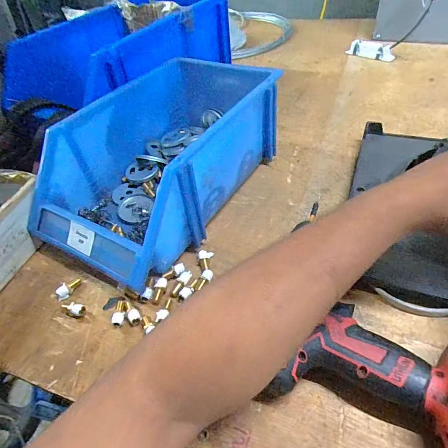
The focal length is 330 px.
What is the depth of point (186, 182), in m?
0.37
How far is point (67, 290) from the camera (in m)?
0.37
